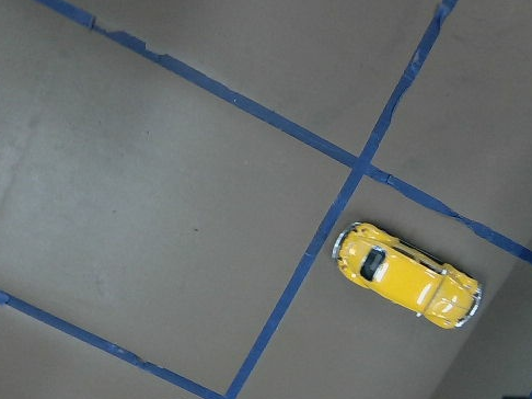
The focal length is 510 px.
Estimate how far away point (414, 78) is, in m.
0.396
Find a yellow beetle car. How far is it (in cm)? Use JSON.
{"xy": [379, 261], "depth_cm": 40.9}
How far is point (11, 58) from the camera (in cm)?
39.1
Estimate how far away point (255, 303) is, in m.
0.434
